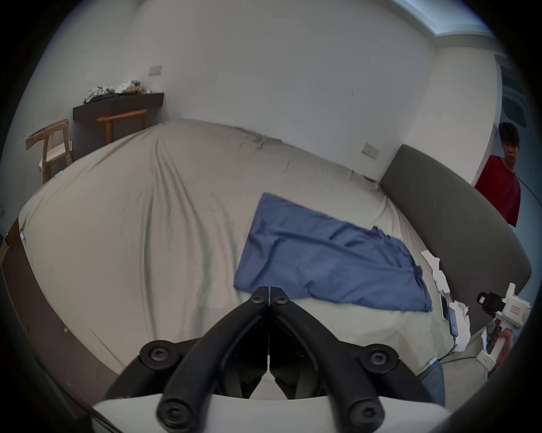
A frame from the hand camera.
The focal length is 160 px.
i need the depth for the point at (x=206, y=152)
66.6 centimeters

i need the depth for the point at (x=167, y=271)
24.3 centimeters

i need the depth for the point at (x=200, y=307)
22.0 centimeters

i need the depth for the point at (x=223, y=118)
116.8 centimeters

i need the depth for the point at (x=205, y=280)
26.0 centimeters

i need the depth for the point at (x=185, y=225)
33.5 centimeters

What's the camera depth reading for the point at (x=393, y=158)?
117.3 centimeters

Please determine how far apart the point at (x=200, y=307) and the point at (x=185, y=225) are.
19.3 centimeters

